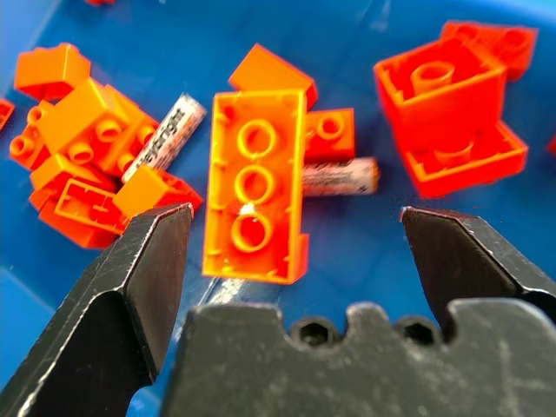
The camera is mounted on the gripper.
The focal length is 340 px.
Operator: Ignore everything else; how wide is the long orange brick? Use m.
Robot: 0.033 m.
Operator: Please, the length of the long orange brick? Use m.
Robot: 0.065 m.
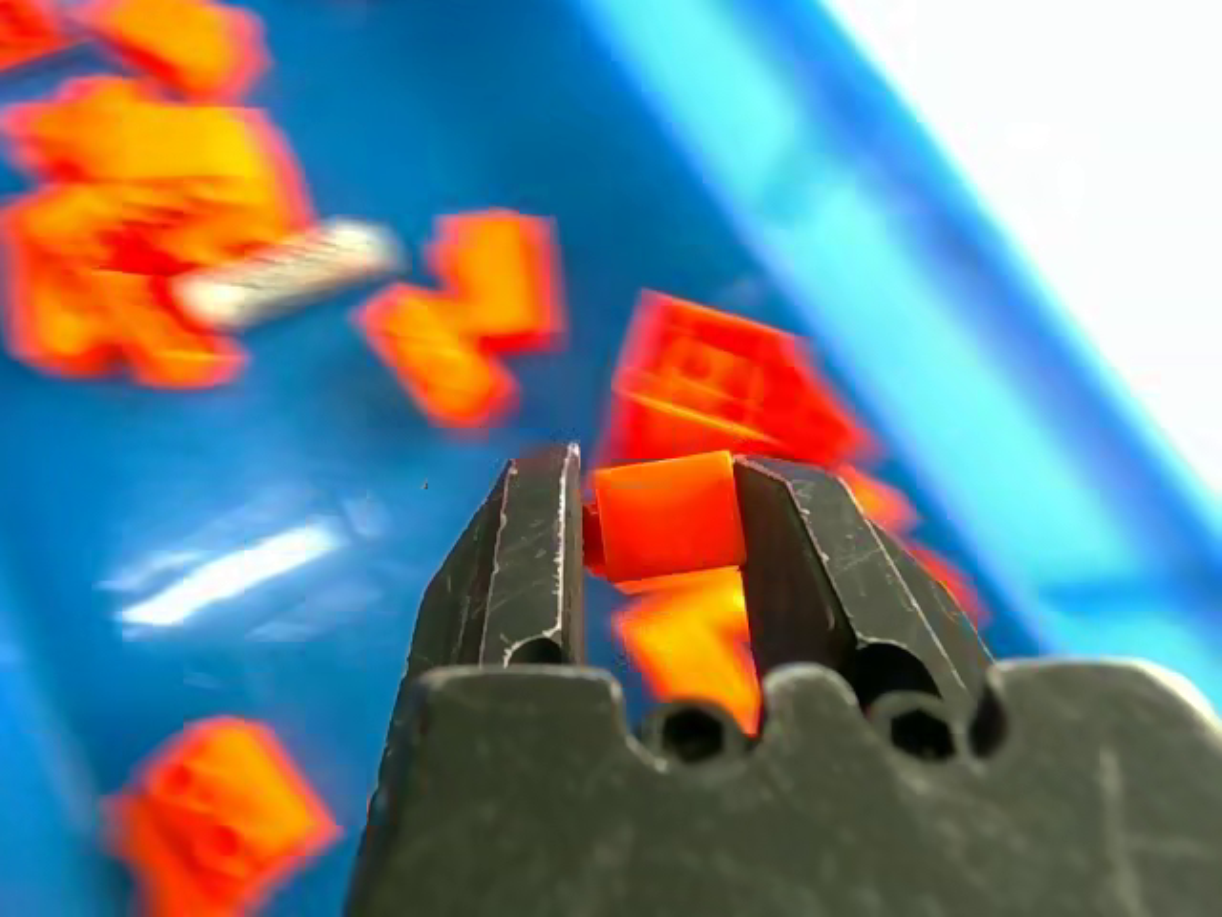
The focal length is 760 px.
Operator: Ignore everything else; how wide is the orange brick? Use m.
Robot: 0.019 m.
